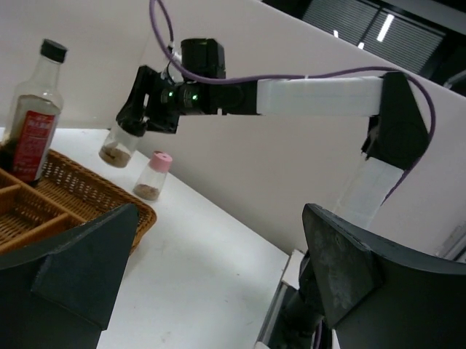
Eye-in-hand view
**What advance is still needed to bring the fingertips level with the sauce bottle at 36,107?**
~25.9 centimeters

**Should the hand be moved left or right to match up with the sauce bottle at 36,107?**
left

